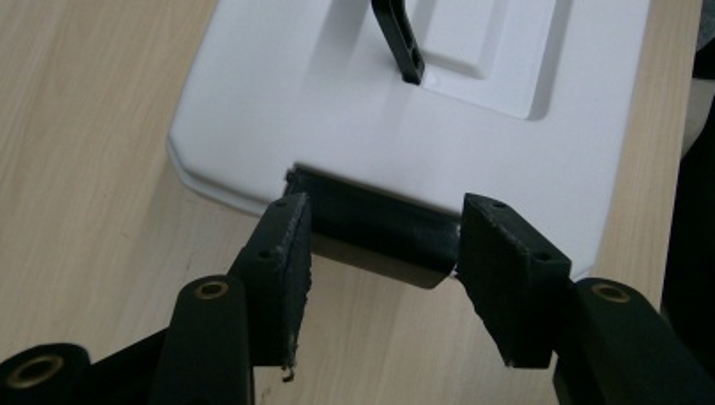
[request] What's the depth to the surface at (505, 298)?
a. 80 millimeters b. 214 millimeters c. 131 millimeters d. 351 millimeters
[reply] a. 80 millimeters
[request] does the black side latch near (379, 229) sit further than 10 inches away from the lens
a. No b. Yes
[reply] a. No
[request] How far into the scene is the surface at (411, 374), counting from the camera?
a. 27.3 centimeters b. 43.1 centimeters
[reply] a. 27.3 centimeters
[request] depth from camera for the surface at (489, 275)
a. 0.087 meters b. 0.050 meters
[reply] a. 0.087 meters
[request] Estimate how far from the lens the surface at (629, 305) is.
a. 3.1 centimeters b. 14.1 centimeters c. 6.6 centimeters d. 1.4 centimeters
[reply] c. 6.6 centimeters
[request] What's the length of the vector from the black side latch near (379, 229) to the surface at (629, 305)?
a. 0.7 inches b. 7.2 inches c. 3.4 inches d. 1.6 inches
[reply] c. 3.4 inches
